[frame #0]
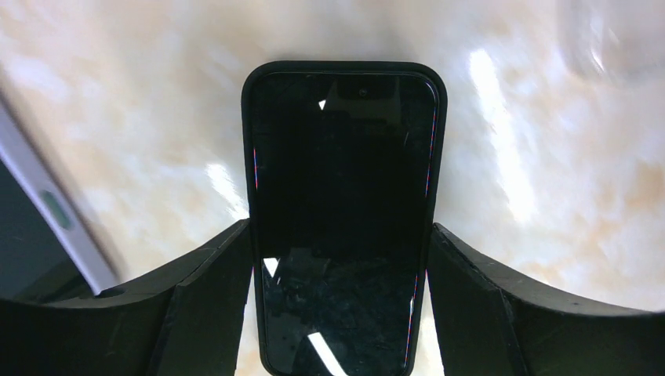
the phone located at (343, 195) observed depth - 135mm.
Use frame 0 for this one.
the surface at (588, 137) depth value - 135mm.
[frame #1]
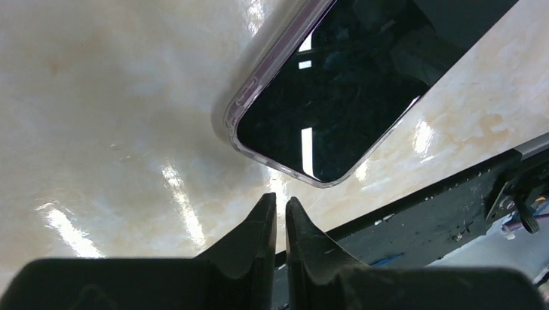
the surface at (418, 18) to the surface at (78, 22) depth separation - 38mm.
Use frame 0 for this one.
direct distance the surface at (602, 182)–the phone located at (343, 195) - 109mm.
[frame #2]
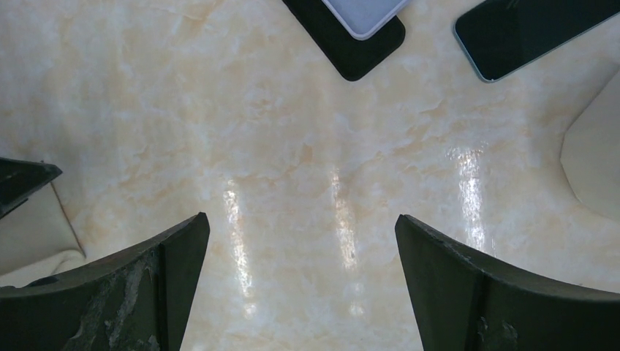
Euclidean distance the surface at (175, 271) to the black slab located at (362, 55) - 281mm.
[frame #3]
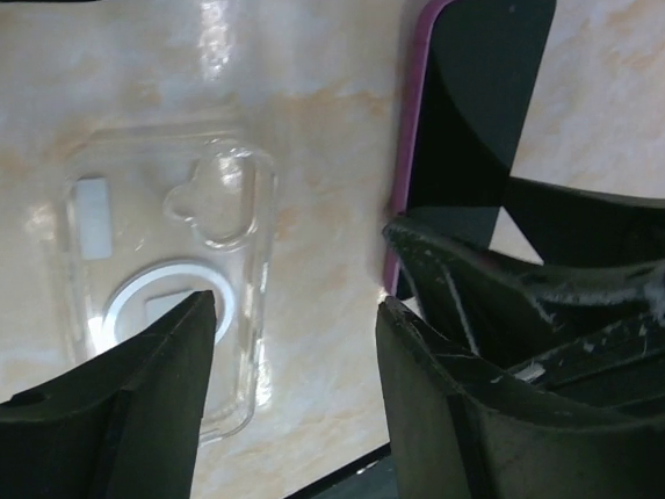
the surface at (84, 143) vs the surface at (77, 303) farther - The surface at (77, 303).
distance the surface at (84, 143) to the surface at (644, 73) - 303mm.
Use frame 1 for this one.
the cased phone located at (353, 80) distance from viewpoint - 135mm.
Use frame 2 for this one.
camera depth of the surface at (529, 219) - 302mm.
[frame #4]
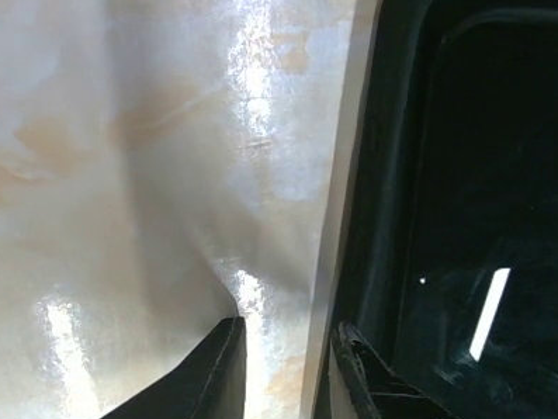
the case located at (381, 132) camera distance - 121mm.
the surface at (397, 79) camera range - 115mm.
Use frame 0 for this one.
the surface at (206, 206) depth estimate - 155mm.
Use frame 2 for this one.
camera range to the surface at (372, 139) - 332mm.
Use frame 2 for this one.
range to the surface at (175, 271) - 111mm.
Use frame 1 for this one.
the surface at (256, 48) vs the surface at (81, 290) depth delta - 88mm.
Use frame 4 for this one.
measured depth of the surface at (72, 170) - 111mm.
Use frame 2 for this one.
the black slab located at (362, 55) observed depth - 321mm.
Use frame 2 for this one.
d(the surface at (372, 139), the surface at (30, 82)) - 476mm.
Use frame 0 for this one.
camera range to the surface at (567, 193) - 143mm.
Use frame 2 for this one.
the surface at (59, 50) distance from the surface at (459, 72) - 500mm.
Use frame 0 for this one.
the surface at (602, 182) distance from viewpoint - 140mm.
